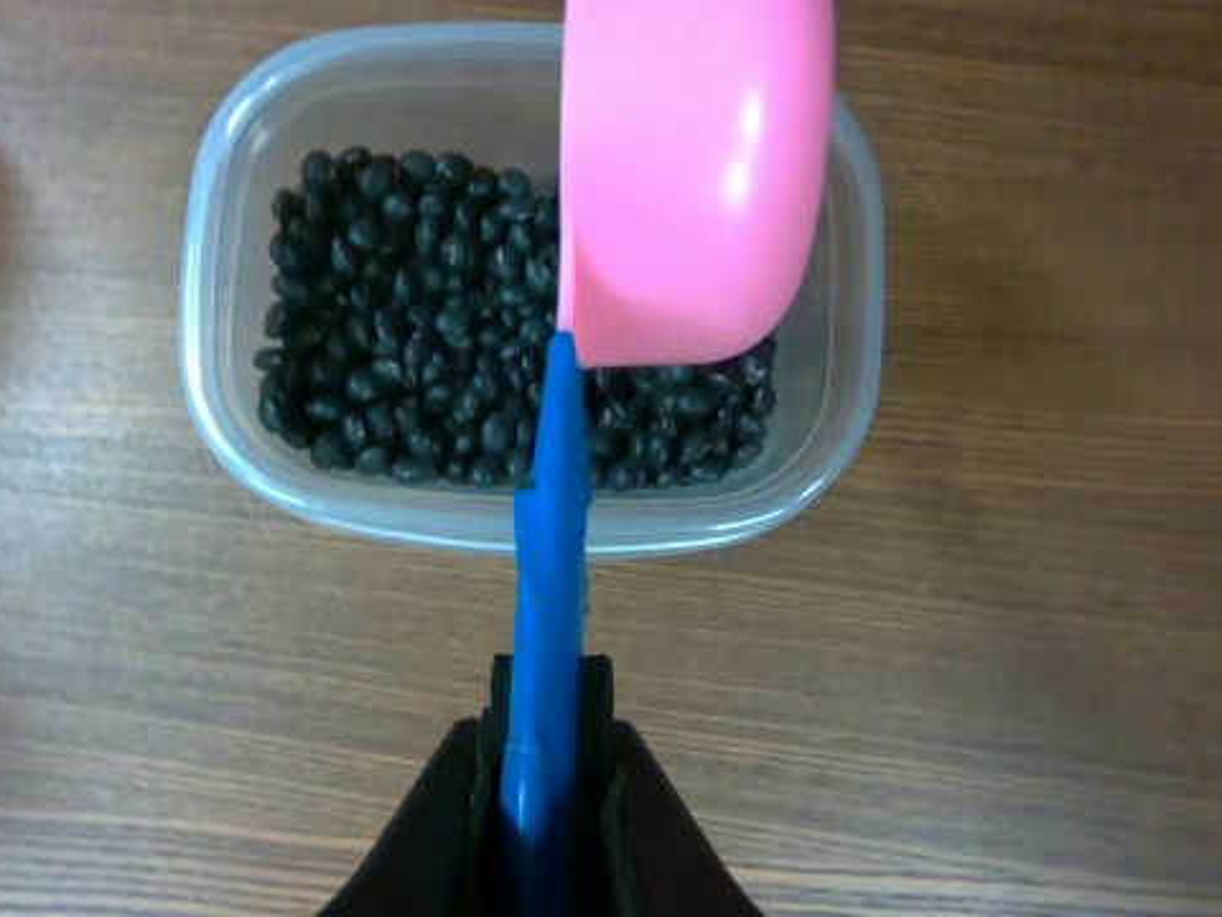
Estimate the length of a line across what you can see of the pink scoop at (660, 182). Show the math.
Physical size ≈ 3.9 cm
Edges: (560, 181), (820, 184)
Size in pixels = √((820 − 560)² + (184 − 181)²) = 260 px
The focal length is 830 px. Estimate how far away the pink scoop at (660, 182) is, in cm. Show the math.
Depth = focal length × physical size / size in pixels = 830 × 3.9 / 260 = 12.4 cm
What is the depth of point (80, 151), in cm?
26.7
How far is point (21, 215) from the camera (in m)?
0.266
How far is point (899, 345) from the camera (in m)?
0.260
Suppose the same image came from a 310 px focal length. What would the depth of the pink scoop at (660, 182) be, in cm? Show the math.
Depth = focal length × physical size / size in pixels = 310 × 3.9 / 260 = 4.7 cm
